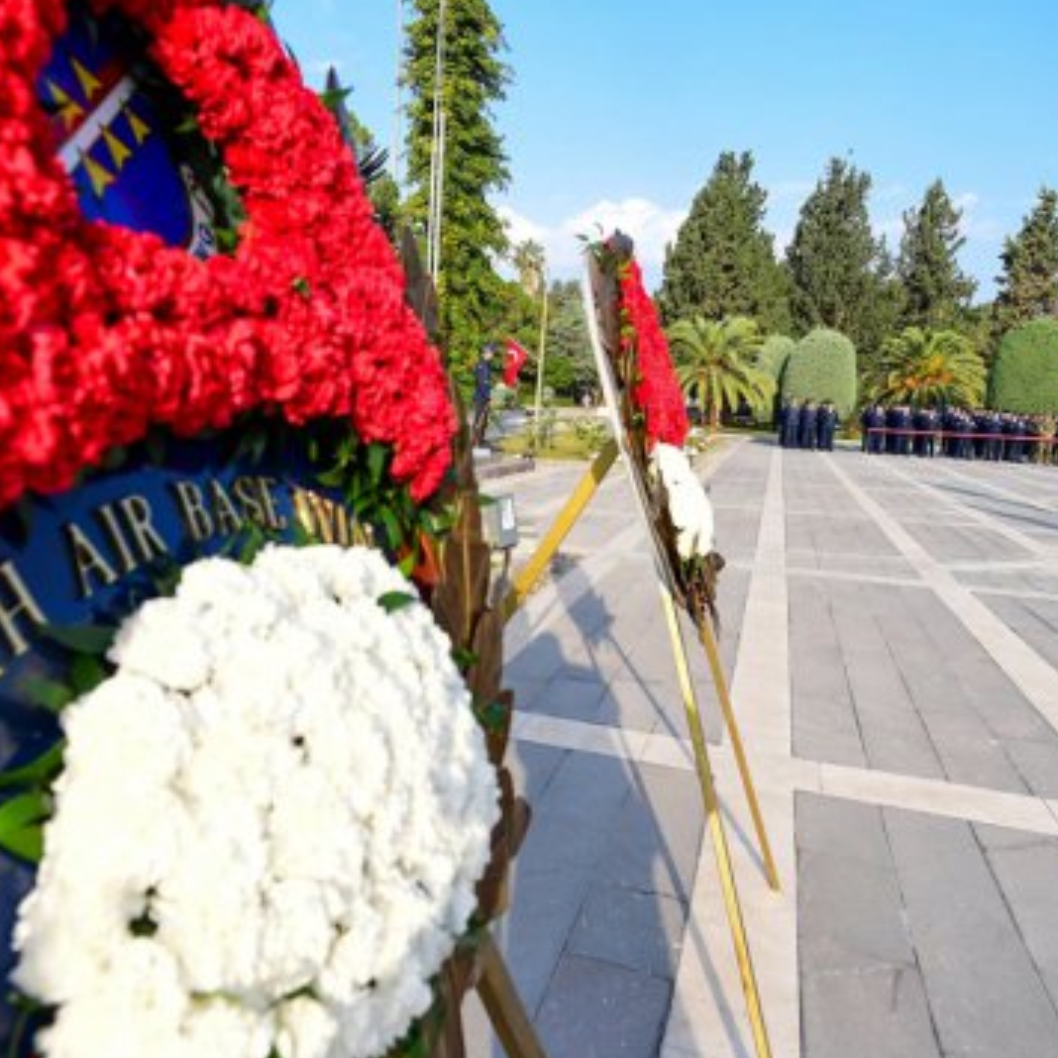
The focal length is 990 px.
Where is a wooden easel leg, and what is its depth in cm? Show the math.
Location: (738, 747)
Opposite edges: (702, 616), (777, 890)
Span in the image = sqrt((777 - 702)^2 + (890 - 616)^2) = 284 px
Physical span ≈ 74.3 cm
Depth = focal length * physical span / span in the image = 990 * 74.3 / 284 = 259.0 cm
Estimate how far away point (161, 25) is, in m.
1.198
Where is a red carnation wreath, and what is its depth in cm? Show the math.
Location: (652, 361)
Opposite edges: (628, 263), (679, 447)
Span in the image = sqrt((679 - 628)^2 + (447 - 263)^2) = 191 px
Physical span ≈ 50.5 cm
Depth = focal length * physical span / span in the image = 990 * 50.5 / 191 = 261.8 cm
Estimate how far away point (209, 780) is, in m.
1.035
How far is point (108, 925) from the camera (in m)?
0.975
